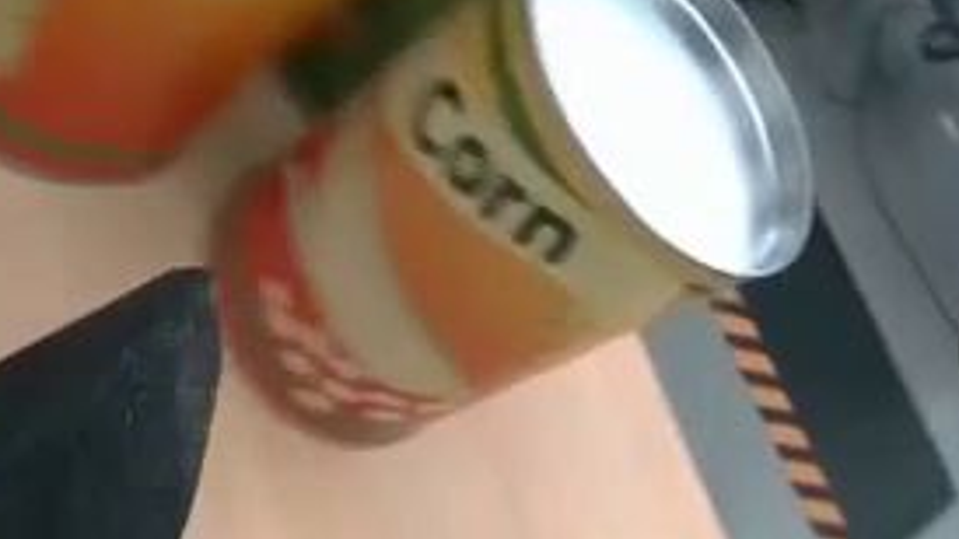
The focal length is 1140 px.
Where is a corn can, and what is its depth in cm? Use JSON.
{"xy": [561, 173], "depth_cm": 17.0}
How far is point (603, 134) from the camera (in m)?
0.172
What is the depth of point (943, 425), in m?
2.253
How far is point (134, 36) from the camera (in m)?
0.184
